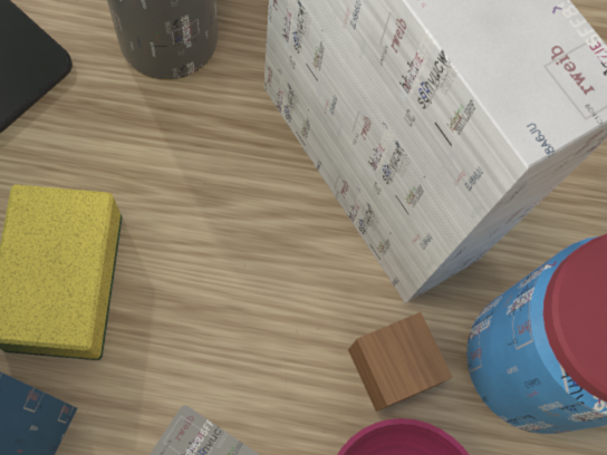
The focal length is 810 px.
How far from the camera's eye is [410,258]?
443mm

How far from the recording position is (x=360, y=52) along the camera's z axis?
1.186 feet

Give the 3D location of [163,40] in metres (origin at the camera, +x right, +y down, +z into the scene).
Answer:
(-0.083, -0.111, 0.476)

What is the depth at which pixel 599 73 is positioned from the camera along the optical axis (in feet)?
0.98

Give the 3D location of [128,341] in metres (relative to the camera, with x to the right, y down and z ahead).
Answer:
(-0.103, 0.068, 0.474)

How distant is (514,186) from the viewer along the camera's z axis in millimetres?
307

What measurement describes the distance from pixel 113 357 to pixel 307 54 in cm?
20.8

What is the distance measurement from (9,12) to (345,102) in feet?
0.85

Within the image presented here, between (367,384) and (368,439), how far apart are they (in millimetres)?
31

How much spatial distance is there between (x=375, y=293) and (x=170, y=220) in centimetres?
13.4

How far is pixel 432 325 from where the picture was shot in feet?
1.61

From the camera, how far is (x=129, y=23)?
466 millimetres

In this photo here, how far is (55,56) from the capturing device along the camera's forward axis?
20.41 inches

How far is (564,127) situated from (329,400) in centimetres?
24.0

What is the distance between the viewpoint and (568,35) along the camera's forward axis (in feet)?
0.99

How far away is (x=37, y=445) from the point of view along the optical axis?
1.335ft

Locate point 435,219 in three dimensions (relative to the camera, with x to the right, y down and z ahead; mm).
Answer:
(62, -4, 383)
